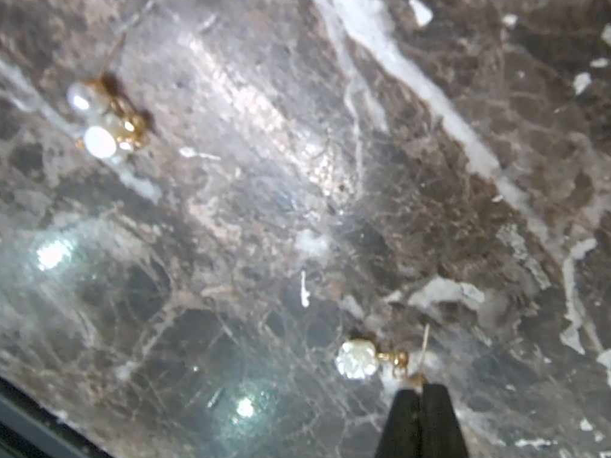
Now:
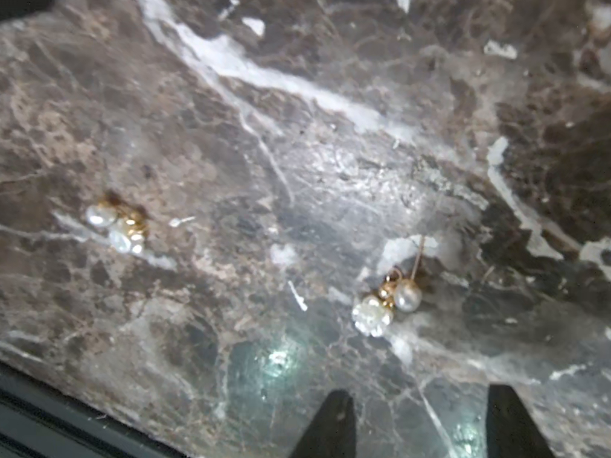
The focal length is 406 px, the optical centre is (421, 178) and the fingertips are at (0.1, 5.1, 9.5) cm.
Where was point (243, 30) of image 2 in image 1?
[404, 8]
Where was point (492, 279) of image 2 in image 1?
[515, 348]
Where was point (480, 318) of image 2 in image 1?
[484, 376]
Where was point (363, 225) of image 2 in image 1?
[420, 254]
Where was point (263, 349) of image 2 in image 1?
[227, 326]
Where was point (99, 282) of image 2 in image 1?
[21, 168]
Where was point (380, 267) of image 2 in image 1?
[415, 298]
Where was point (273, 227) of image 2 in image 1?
[317, 212]
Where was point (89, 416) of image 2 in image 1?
out of view
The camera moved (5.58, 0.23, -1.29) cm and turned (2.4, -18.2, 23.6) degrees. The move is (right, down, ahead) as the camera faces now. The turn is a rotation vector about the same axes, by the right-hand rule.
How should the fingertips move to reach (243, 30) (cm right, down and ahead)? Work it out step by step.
In image 1: (404, 8)
Lens distortion: small
Corrected for the turn = (404, 8) rotated by (-2.4, 18.2, -23.6) degrees = (467, 20)
Shift in x = 467 − 243 = 224 px
Pixels from centre = 467 − 421 = 46 px
Depth = (focal length × move right − pixels from centre × move ahead) / shift = (406 × 5.58 − 46 × (-1.29)) / 224 = (2265.48 − (-59.34)) / 224 = 2324.82 / 224 = 10.4 cm
Right of the camera ≈ -4.6 cm
Down from the camera ≈ -3.5 cm
From the fingertips = (right, down, depth) − fingertips = (-4.6, -3.5, 10.4) − (0.1, 5.1, 9.5) = (-4.7, -8.6, 0.9) cm
Between the fingers? no
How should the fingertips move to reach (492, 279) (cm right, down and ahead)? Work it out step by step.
In image 1: (515, 348)
Lens distortion: small
Corrected for the turn = (515, 348) rotated by (-2.4, 18.2, -23.6) degrees = (748, 307)
Shift in x = 748 − 492 = 256 px
Pixels from centre = 748 − 421 = 327 px
Depth = (focal length × move right − pixels from centre × move ahead) / shift = (406 × 5.58 − 327 × (-1.29)) / 256 = (2265.48 − (-421.83)) / 256 = 2687.31 / 256 = 10.5 cm
Right of the camera ≈ 1.8 cm
Down from the camera ≈ 2.4 cm
From the fingertips = (right, down, depth) − fingertips = (1.8, 2.4, 10.5) − (0.1, 5.1, 9.5) = (1.7, -2.7, 1.0) cm
Between the fingers? no
